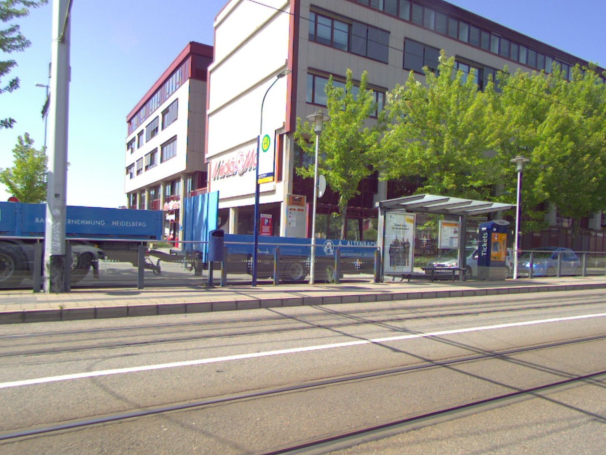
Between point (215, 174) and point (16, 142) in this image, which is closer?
point (16, 142)

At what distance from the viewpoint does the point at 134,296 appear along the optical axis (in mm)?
7567

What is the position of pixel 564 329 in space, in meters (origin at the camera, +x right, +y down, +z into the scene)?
(4.16, 1.57, 7.36)

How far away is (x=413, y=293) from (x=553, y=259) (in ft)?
36.8

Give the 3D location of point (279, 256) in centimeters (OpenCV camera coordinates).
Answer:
(-70, 82, 1263)

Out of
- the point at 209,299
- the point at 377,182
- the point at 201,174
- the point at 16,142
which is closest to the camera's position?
the point at 209,299

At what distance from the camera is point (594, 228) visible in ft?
138

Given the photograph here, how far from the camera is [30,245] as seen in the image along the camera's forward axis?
26.9ft

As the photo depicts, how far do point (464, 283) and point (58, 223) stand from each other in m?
10.2

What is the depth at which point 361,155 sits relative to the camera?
1909 cm

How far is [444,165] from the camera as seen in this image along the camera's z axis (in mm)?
23309

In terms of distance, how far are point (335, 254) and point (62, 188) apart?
7.20 m

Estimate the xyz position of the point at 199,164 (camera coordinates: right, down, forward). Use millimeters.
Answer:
(-9890, -5726, 41028)

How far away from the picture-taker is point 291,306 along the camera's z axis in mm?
8269

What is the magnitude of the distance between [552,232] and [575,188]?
14.2m

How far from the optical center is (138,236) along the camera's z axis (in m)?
10.4

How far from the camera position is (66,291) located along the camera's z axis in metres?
7.90

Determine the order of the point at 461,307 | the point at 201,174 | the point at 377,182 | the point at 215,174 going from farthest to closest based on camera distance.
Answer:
1. the point at 201,174
2. the point at 215,174
3. the point at 377,182
4. the point at 461,307

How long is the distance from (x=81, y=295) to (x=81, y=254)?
2.57 m

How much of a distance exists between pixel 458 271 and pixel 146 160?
149ft

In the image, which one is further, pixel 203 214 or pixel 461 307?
pixel 203 214

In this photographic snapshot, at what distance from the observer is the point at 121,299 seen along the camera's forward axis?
7047 millimetres
